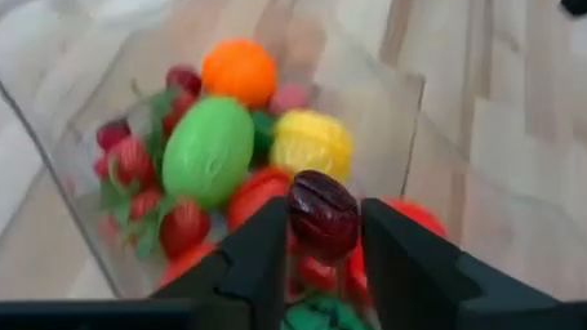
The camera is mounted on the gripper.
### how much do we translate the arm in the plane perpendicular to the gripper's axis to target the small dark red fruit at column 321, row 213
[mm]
1 to the left, 0 up

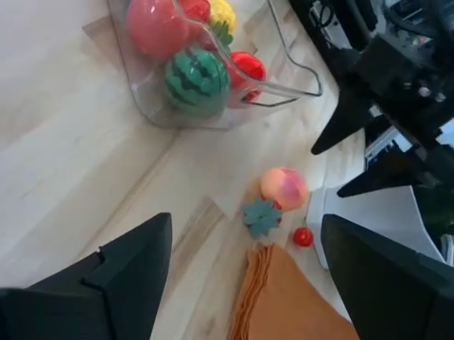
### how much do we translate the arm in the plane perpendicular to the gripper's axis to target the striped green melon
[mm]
30 to the left, 40 up

